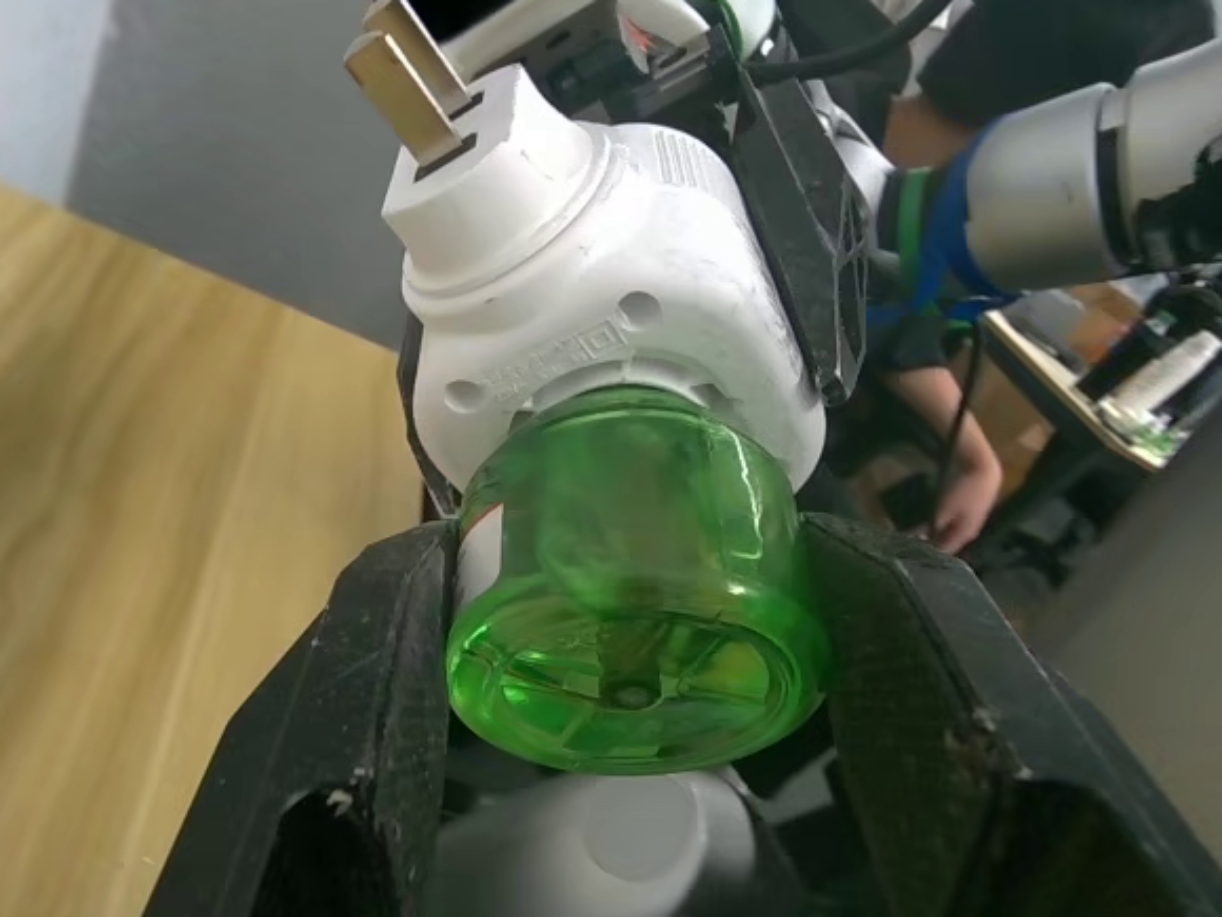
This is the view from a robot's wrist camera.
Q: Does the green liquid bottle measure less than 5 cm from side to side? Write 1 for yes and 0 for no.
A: 1
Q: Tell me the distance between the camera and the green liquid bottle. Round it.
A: ~8 cm
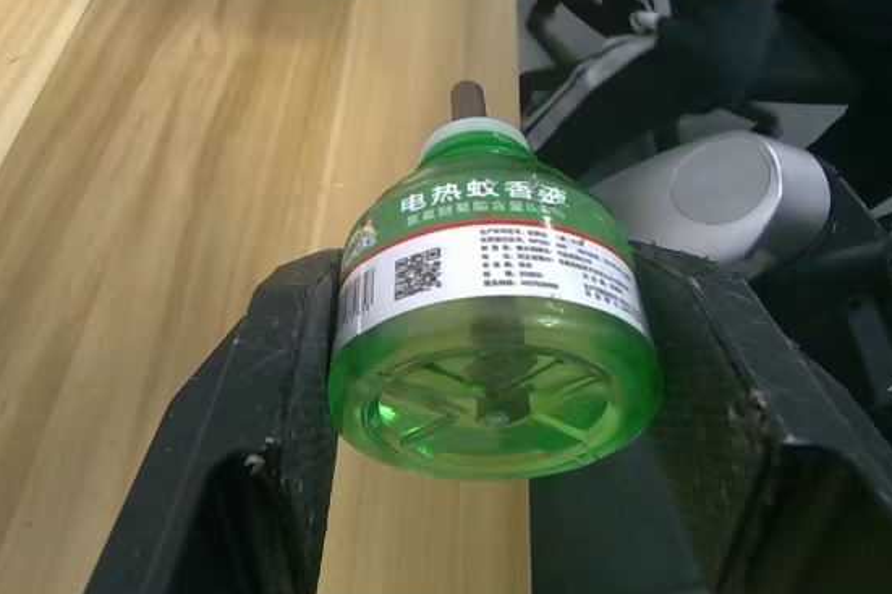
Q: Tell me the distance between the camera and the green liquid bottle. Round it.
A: ~7 cm
